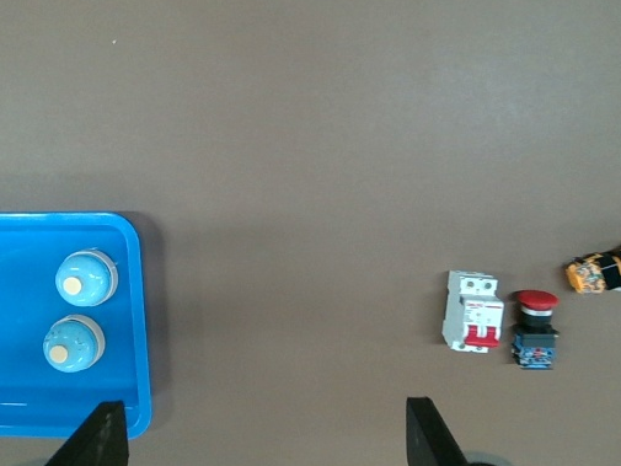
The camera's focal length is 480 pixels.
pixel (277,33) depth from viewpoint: 49 cm
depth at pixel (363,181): 51 cm
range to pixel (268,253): 52 cm
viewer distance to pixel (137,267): 50 cm
